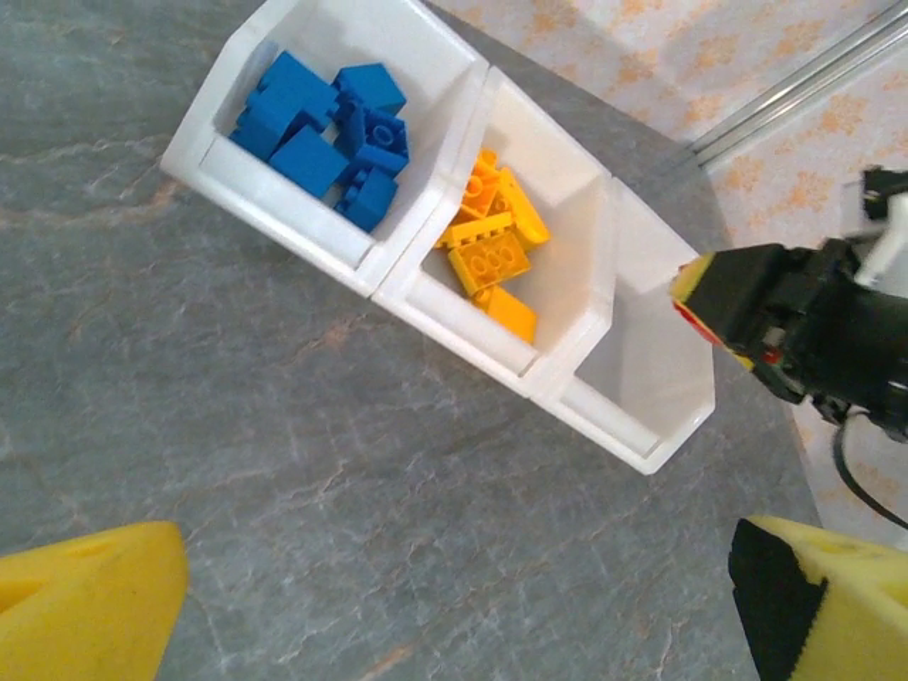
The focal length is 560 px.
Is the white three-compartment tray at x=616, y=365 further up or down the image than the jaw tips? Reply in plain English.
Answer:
The white three-compartment tray at x=616, y=365 is further up in the image.
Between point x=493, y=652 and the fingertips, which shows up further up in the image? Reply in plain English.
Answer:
In the image, the fingertips appear further up.
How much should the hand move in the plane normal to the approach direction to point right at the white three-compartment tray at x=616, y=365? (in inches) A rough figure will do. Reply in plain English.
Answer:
To line the gripper up with the white three-compartment tray at x=616, y=365 in its own frame, it should move 5 in right and 6 in down.
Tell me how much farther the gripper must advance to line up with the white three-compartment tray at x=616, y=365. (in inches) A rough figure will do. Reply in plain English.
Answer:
The approach depth from the fingertips to the white three-compartment tray is about 13 in.
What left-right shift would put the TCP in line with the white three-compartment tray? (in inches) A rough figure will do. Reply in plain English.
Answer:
I need to move sideways to line up with the white three-compartment tray, and the move is 5 in right.
